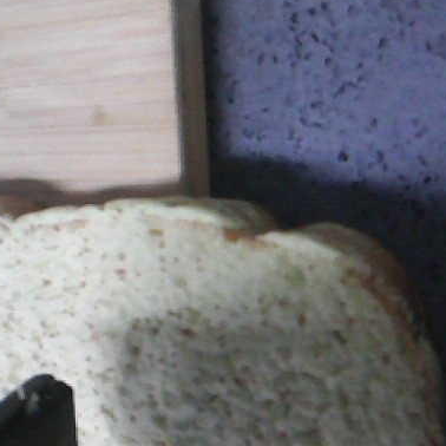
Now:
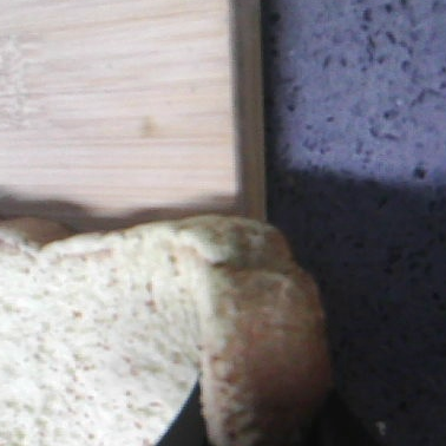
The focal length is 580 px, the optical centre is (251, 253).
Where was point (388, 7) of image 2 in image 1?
[312, 11]
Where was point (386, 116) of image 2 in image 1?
[313, 106]
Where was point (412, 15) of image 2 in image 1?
[331, 18]
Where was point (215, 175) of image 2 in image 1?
[160, 158]
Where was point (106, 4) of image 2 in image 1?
[61, 4]
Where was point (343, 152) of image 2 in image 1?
[277, 139]
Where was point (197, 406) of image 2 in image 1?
on the gripper
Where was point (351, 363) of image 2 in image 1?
hidden
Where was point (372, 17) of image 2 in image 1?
[298, 19]
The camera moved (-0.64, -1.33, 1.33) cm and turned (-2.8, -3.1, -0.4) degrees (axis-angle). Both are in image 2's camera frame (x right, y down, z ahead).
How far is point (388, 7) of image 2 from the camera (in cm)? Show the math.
Same point in image 1: (312, 11)
Lens distortion: small
Without the rotation = (312, 11) rotated by (2.8, 3.1, 0.4) degrees = (348, -24)
Parallax in x = 348 - 388 = -40 px
Pixels from centre = 348 - 251 = 97 px
Depth = (focal length * move right - pixels from centre * move ahead) / parallax = (580 * (-0.64) - 97 * 1.33) / (-40) = (-371.2 - 129.01) / (-40) = -500.21 / (-40) = 12.5 cm
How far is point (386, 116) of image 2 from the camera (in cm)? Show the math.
Same point in image 1: (313, 106)
Lens distortion: small
Without the rotation = (313, 106) rotated by (2.8, 3.1, 0.4) degrees = (347, 75)
Parallax in y = 75 - 116 = -41 px
Pixels from centre = 75 - 253 = -178 px
Depth = (focal length * move down - pixels from centre * move ahead) / parallax = (580 * (-1.33) - (-178) * 1.33) / (-41) = (-771.4 - (-236.74)) / (-41) = -534.66 / (-41) = 13.0 cm
